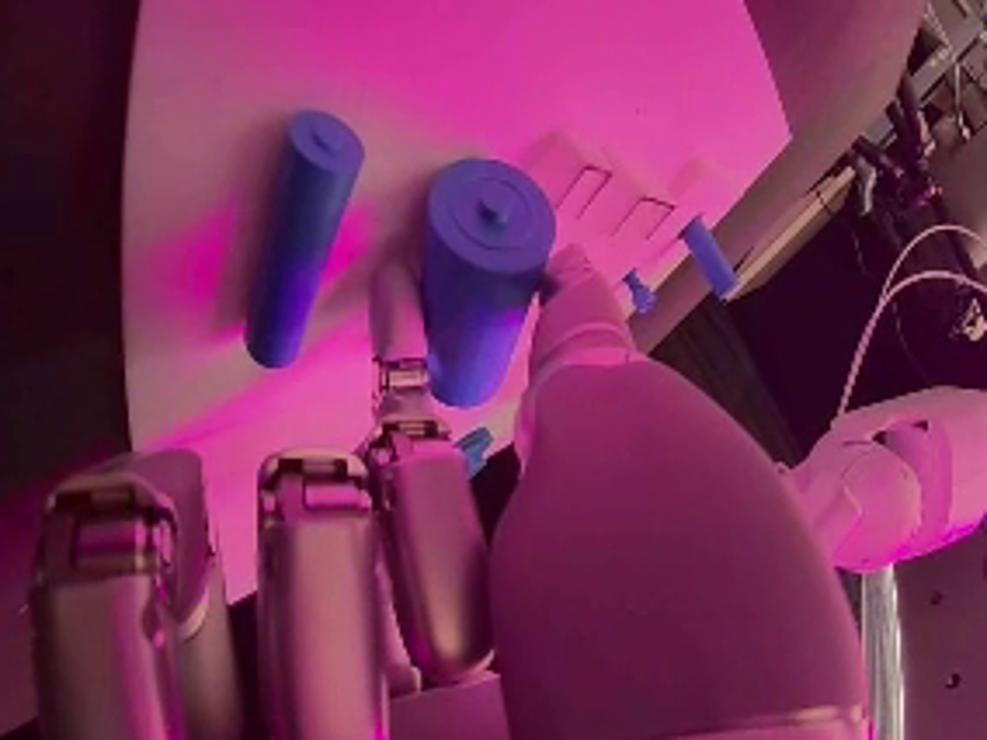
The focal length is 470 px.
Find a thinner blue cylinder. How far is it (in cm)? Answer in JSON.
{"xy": [300, 241], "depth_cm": 8.0}
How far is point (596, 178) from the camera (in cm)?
13.7
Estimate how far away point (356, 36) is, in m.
0.071
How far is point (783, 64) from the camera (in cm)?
18.7
